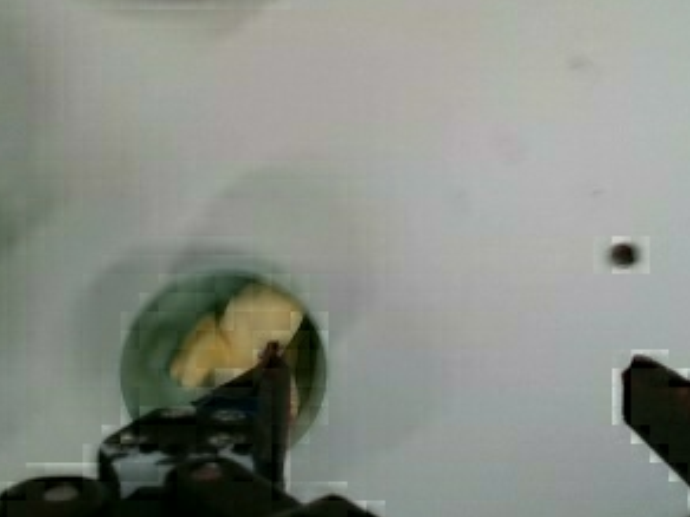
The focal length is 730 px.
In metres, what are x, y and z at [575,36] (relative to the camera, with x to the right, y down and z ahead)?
(0.149, -0.144, 0.480)

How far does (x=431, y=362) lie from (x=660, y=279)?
0.152 meters

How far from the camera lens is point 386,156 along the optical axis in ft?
1.569

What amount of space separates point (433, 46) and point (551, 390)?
0.234 metres

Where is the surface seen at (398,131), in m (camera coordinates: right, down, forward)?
(0.035, -0.084, 0.479)

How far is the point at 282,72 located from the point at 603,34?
21.0 centimetres

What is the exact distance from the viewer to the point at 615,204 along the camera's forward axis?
18.54 inches

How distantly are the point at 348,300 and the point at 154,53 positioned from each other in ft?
0.676

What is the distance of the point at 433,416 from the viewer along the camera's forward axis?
0.464m

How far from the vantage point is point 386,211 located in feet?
1.561

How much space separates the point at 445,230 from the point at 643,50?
0.174m

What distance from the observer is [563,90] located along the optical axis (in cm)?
47.6

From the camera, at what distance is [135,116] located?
1.555 ft

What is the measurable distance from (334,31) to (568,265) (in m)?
0.214

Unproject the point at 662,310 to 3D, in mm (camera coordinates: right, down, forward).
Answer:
(198, 32, 466)

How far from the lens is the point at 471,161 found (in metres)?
0.474

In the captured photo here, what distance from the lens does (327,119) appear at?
0.480m

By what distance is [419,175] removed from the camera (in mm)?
476
